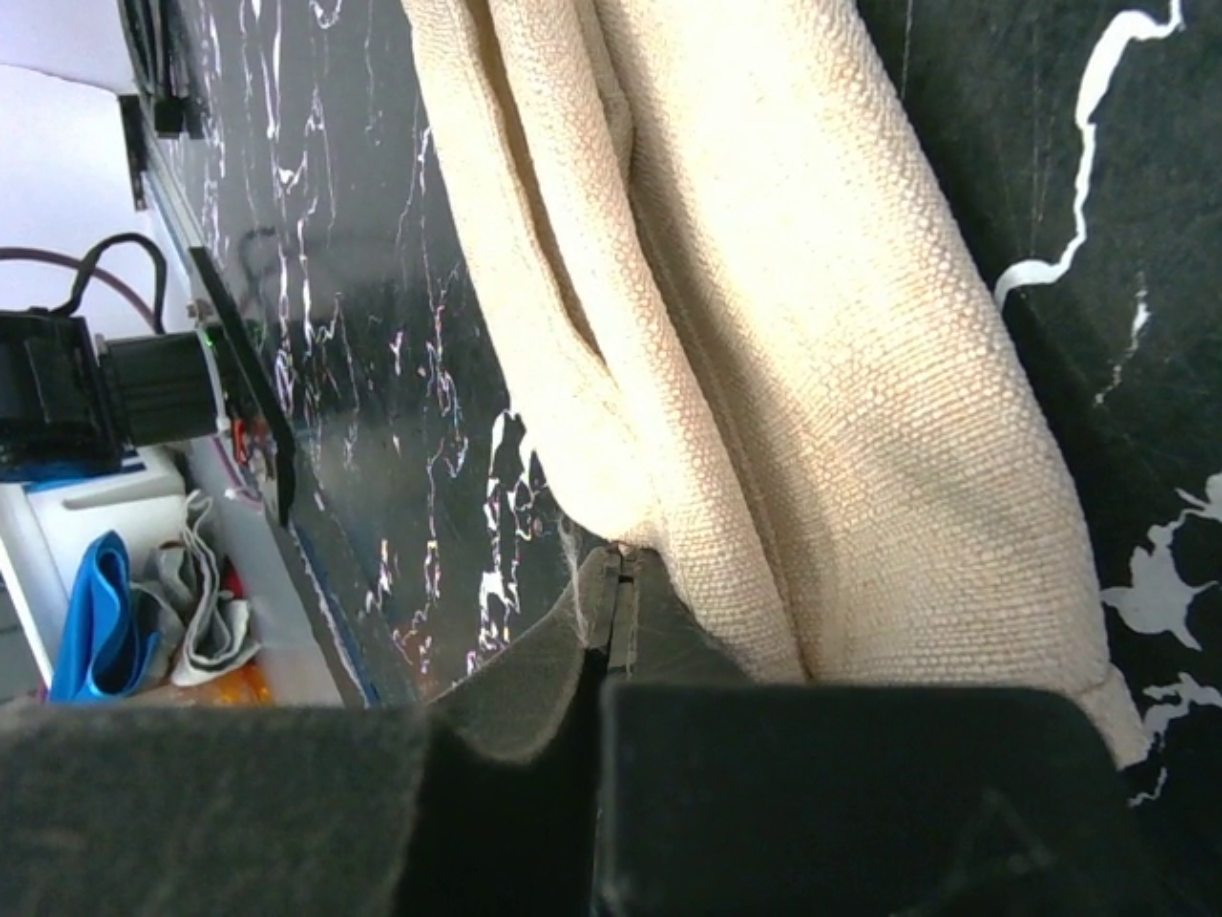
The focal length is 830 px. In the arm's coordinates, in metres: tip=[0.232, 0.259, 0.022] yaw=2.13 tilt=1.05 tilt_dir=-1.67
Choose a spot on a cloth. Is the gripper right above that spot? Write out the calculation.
Cloth: at (774, 402)
Where the gripper would land: (676, 548)
Error right in the picture ~ 0.036 m
Error up in the picture ~ 0.037 m
Picture right, in the arm's axes = (cos(yaw), sin(yaw)) = (cos(2.13), sin(2.13)) = (-0.531, 0.848)
Picture up, in the arm's axes = (-sin(yaw), cos(yaw)) = (-0.848, -0.531)
Move = error right * picture right + error up * picture up = 0.036 * (-0.531, 0.848) + 0.037 * (-0.848, -0.531) = (-0.050, 0.011) m
Target = tip + move = (0.232, 0.259) + (-0.050, 0.011) = (0.182, 0.270) m
Distance to move = sqrt((-0.050)**2 + 0.011**2) = 0.051 m
Lined up (within 0.02 m)? 0.051 >= 0.02, so no
